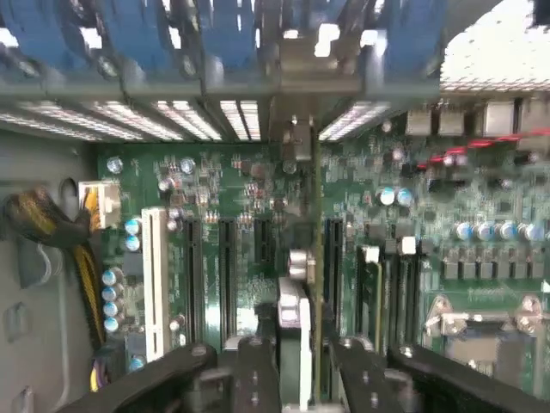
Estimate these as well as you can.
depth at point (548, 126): 17 centimeters
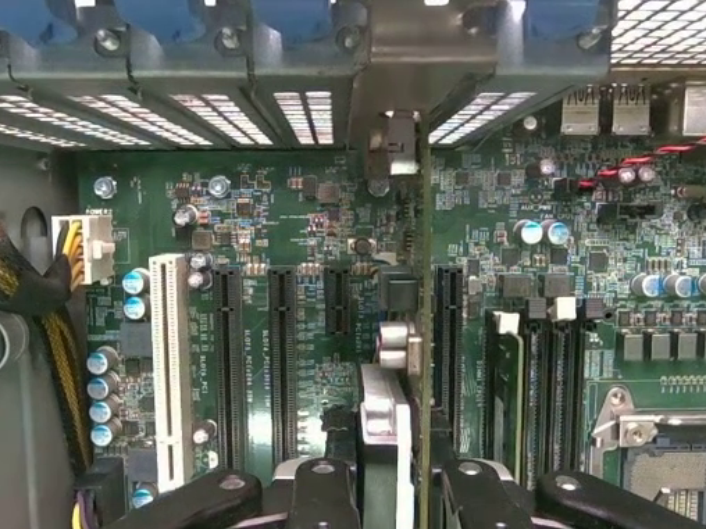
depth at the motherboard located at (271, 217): 20 centimeters
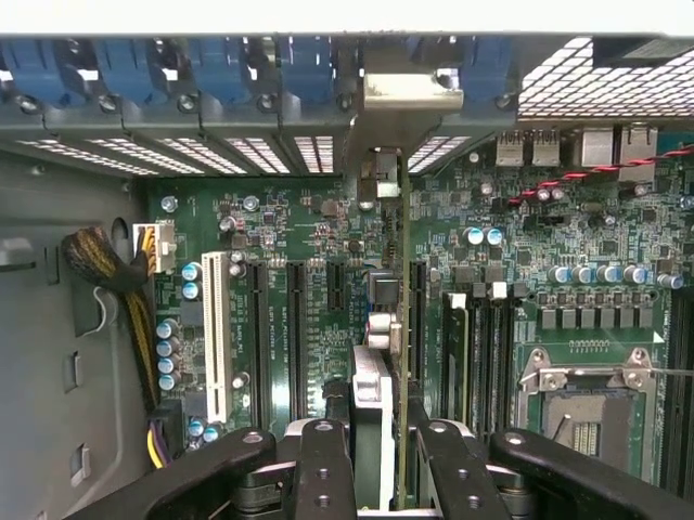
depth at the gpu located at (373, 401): 12 centimeters
